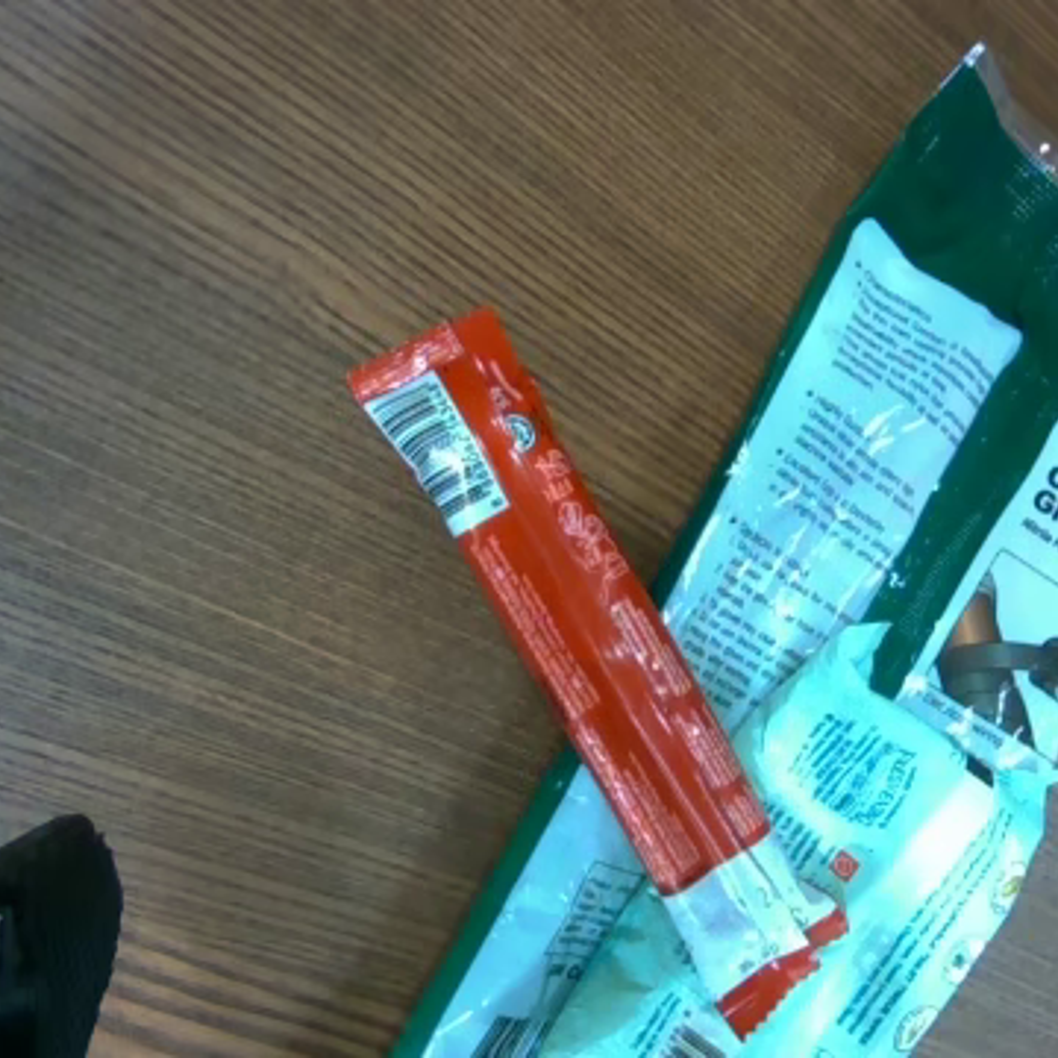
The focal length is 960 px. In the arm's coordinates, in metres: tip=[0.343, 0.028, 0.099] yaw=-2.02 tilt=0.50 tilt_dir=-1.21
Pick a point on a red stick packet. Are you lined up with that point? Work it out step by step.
Red stick packet: pixel (445, 395)
Where the gripper would land: (418, 639)
Gap right in the picture ≈ 0.004 m
Gap up in the picture ≈ 0.051 m
Picture right, in the arm's axes = (cos(yaw), sin(yaw)) = (cos(-2.02), sin(-2.02)) = (-0.434, -0.901)
Picture up, in the arm's axes = (-sin(yaw), cos(yaw)) = (0.901, -0.434)
Move = gap right × picture right + gap up × picture up = 0.004 × (-0.434, -0.901) + 0.051 × (0.901, -0.434) = (0.044, -0.026) m
Goal = tip + move = (0.343, 0.028) + (0.044, -0.026) = (0.387, 0.002) m
Length of the move = √(0.044² + (-0.026)²) = 0.051 m
Lined up (within 0.02 m)? 0.051 ≥ 0.02, so no
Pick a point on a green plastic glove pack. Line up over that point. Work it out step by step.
Green plastic glove pack: pixel (927, 542)
Where the gripper would land: (418, 639)
Gap right in the picture ≈ 0.119 m
Gap up in the picture ≈ 0.018 m
Picture right, in the arm's axes = (cos(yaw), sin(yaw)) = (cos(-2.02), sin(-2.02)) = (-0.434, -0.901)
Picture up, in the arm's axes = (-sin(yaw), cos(yaw)) = (0.901, -0.434)
Move = gap right × picture right + gap up × picture up = 0.119 × (-0.434, -0.901) + 0.018 × (0.901, -0.434) = (-0.035, -0.115) m
Goal = tip + move = (0.343, 0.028) + (-0.035, -0.115) = (0.308, -0.087) m
Length of the move = √((-0.035)² + (-0.115)²) = 0.120 m
Lined up already (within 0.02 m)? 0.120 ≥ 0.02, so no
